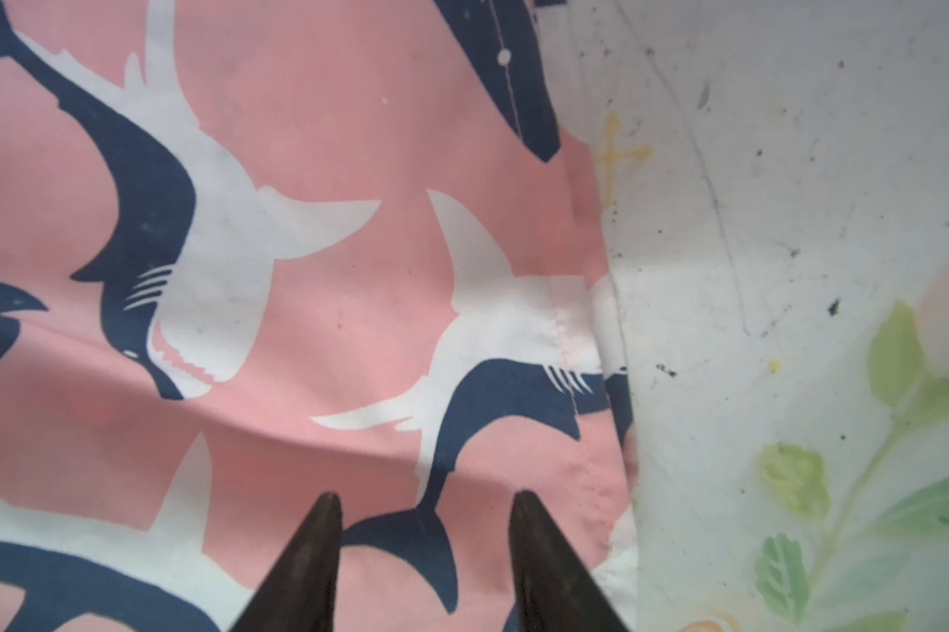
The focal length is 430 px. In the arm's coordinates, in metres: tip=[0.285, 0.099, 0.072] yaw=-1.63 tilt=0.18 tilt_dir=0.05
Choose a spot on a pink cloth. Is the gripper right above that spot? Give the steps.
Pink cloth: at (290, 131)
Where the gripper would land: (428, 367)
Gap right in the image ~ -0.041 m
Gap up in the image ~ 0.075 m
Image right, in the arm's axes = (cos(yaw), sin(yaw)) = (cos(-1.63), sin(-1.63)) = (-0.059, -0.998)
Image up, in the arm's axes = (-sin(yaw), cos(yaw)) = (0.998, -0.059)
Move = gap right * image right + gap up * image up = -0.041 * (-0.059, -0.998) + 0.075 * (0.998, -0.059) = (0.077, 0.036) m
New position = tip + move = (0.285, 0.099) + (0.077, 0.036) = (0.362, 0.135) m
Length of the move = sqrt(0.077**2 + 0.036**2) = 0.085 m
Lined up (within 0.02 m)? 0.085 >= 0.02, so no
